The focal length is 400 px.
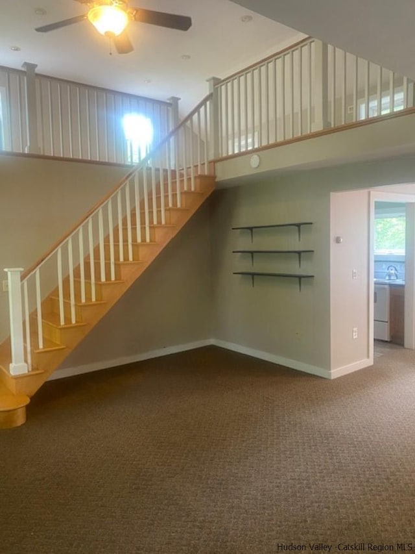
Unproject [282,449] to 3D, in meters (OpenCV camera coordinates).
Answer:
(0.54, 1.25, 2.91)

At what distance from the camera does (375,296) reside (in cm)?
606

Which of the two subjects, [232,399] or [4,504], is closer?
[4,504]

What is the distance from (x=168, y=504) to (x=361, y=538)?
1.06 metres

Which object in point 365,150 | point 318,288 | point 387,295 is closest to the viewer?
point 365,150

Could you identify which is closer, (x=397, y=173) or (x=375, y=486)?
(x=375, y=486)

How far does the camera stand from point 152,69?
5859 mm

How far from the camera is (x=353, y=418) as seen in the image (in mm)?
3395

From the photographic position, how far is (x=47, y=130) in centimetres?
623

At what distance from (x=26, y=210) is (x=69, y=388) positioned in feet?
6.51

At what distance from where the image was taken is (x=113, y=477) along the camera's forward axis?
261cm

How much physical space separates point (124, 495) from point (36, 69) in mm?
5963

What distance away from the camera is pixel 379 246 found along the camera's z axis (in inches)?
278

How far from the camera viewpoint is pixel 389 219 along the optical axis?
6.87 meters

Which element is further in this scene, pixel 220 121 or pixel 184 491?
pixel 220 121

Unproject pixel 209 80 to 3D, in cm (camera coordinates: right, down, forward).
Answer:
(2, -238, 485)

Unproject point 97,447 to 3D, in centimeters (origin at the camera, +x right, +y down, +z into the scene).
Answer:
(-82, 128, 300)

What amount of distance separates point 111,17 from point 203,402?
350cm

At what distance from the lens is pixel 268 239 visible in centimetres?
502

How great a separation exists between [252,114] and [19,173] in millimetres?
2586

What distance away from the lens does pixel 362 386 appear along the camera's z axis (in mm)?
4156

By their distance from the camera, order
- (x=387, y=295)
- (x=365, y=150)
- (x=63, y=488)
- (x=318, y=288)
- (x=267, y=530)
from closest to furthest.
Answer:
1. (x=267, y=530)
2. (x=63, y=488)
3. (x=365, y=150)
4. (x=318, y=288)
5. (x=387, y=295)

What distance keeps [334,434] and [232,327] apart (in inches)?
105
